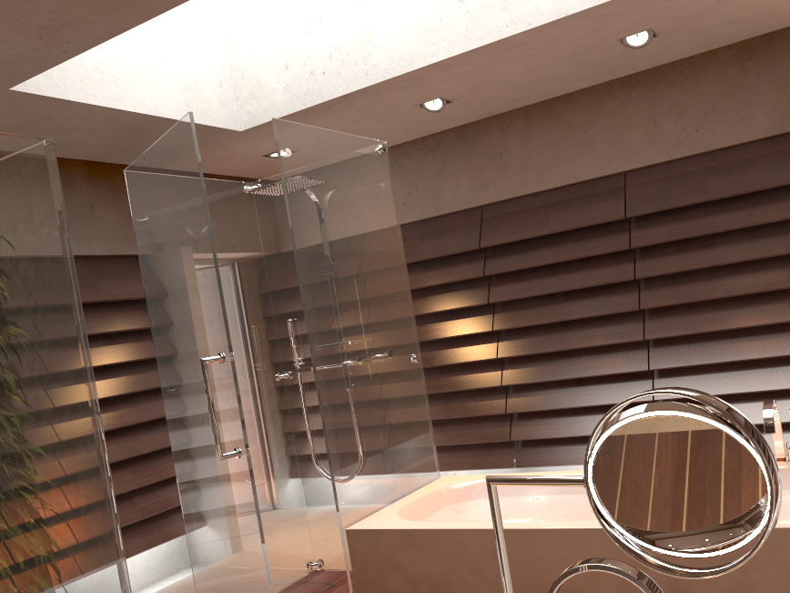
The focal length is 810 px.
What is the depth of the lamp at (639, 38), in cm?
399.7
